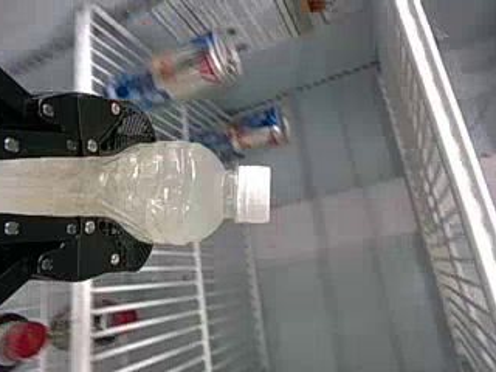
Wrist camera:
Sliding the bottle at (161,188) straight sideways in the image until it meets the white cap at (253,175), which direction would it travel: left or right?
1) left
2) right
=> 2) right
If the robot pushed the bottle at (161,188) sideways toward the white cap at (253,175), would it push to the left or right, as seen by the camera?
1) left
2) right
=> 2) right
